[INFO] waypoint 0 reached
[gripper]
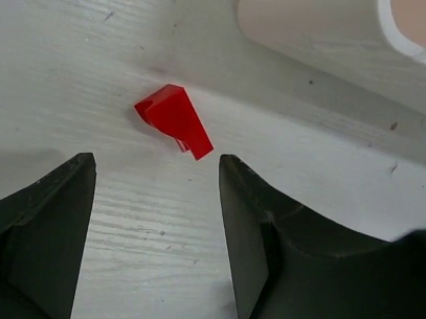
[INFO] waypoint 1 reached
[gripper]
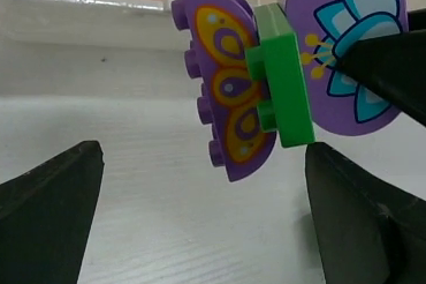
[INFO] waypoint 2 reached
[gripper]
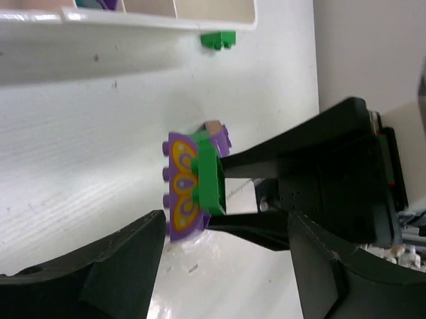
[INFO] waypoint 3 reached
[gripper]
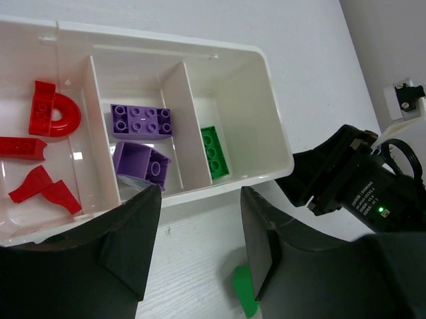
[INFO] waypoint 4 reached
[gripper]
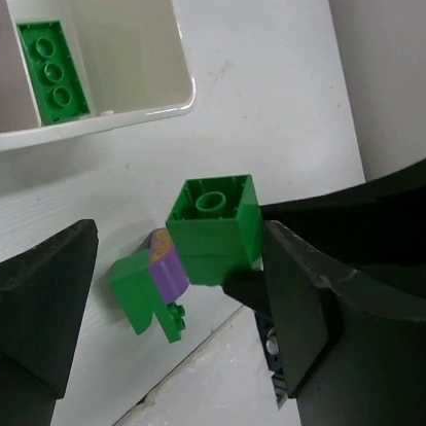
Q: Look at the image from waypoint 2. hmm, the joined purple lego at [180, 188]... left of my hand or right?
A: Left.
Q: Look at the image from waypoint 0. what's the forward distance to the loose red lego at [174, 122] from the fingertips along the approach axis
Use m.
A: Around 0.024 metres forward.
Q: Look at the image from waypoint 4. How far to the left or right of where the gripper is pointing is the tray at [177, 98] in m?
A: 0.007 metres left, more or less.
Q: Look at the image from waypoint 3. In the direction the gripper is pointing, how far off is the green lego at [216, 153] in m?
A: 0.130 metres.
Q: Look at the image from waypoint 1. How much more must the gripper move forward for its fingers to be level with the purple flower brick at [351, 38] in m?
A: The purple flower brick at [351, 38] is 0.025 metres ahead.
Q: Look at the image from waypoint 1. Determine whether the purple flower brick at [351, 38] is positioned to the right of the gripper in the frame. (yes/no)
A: Yes
